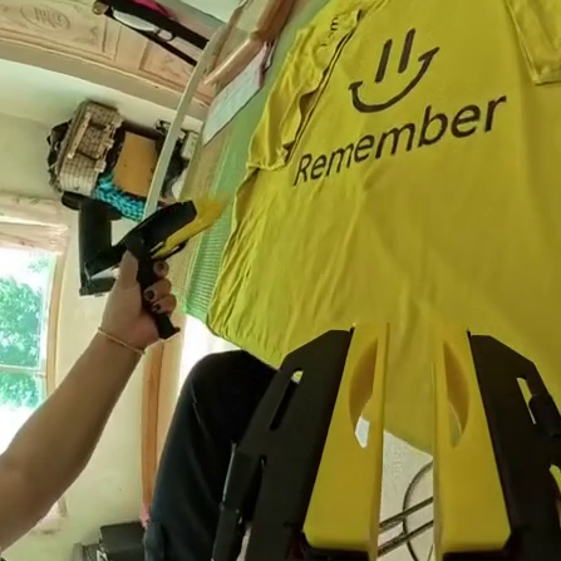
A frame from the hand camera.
[INFO] the point at <141, 473> distance from viewpoint: 406 cm
[INFO] 3D distance between the point at <141, 423> and the point at <141, 473>: 71 cm
[INFO] sensor-to-point at <429, 83> distance: 40 cm
[INFO] estimated depth of the point at <213, 471>: 58 cm
